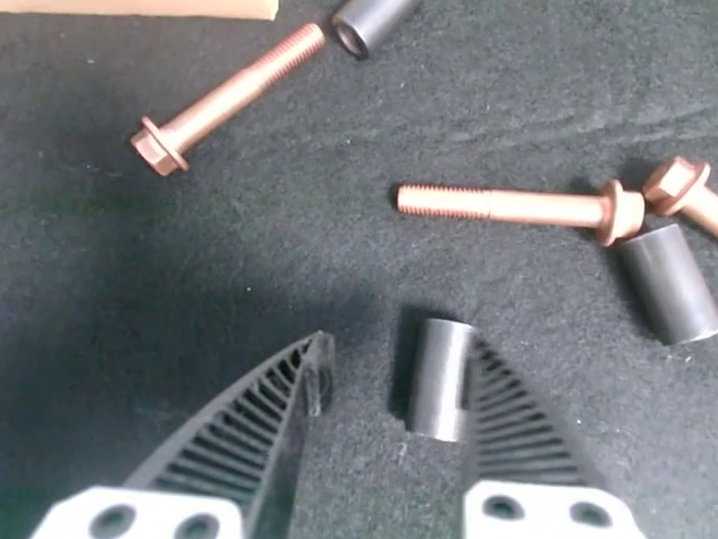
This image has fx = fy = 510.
### If I'm looking through this camera, how far away is the copper bolt located at [512, 203]?
170mm

### If I'm looking through this camera, how far away is the dark sleeve located at [438, 377]?
156mm

### If I'm looking through this camera, how far away is the spot at [644, 376]?
169mm

### If I'm looking through this camera, how far away is the spot at [208, 44]?
193mm

### If I'm looking through this camera, how far away is the spot at [618, 336]?
171mm

### If I'm looking through this camera, how far away is the spot at [77, 280]?
180mm

